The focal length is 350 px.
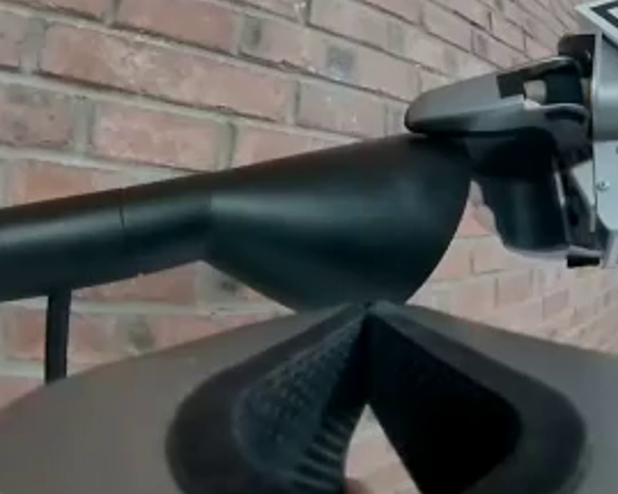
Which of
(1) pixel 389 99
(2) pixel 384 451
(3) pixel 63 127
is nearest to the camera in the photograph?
(3) pixel 63 127

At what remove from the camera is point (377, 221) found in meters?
0.16

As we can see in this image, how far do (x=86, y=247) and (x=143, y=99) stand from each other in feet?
0.60

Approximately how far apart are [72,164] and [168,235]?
17.2cm

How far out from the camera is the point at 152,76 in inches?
10.65

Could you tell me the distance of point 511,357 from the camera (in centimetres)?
7.6

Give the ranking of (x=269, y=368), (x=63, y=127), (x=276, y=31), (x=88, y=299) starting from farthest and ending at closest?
(x=276, y=31) > (x=88, y=299) > (x=63, y=127) > (x=269, y=368)

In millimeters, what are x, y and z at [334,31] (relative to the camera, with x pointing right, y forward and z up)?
(24, 341, 244)

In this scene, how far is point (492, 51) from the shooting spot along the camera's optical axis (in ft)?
1.56

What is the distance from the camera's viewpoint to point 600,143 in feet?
0.42

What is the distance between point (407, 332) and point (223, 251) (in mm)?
101

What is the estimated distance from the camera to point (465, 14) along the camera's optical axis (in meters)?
0.44

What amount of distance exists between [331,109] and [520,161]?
228 mm

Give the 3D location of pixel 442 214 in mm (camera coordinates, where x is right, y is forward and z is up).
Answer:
(65, 163, 14)

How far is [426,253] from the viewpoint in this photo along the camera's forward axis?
6.33 inches

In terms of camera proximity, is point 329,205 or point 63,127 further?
point 63,127

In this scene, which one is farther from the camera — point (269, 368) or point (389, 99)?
point (389, 99)

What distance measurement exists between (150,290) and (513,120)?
11.94 inches

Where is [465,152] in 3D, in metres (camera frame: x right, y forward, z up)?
(0.094, 0.189, 0.053)

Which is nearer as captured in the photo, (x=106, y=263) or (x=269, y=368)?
(x=269, y=368)

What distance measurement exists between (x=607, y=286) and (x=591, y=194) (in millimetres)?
989

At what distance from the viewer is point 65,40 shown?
23.1cm

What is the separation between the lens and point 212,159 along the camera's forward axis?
308 mm
